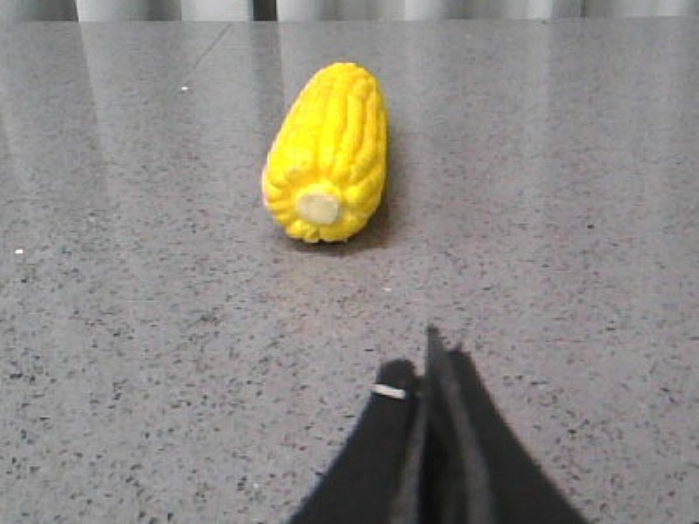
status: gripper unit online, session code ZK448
Input: How far away from the viewer does the surface at (x=81, y=507) sit?
Output: approximately 24.2 centimetres
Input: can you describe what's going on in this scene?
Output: a yellow corn cob, which looks like a toy, is lying on a grey speckled surface with its pale round end facing the camera. the dark, blurry tips of a gripper poke in from the bottom of the photo. nothing is being held right now.
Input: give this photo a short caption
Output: toy corn cob on a speckled surface
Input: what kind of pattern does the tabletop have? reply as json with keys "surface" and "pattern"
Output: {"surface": "tabletop", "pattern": "speckled"}
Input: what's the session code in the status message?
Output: ZK448
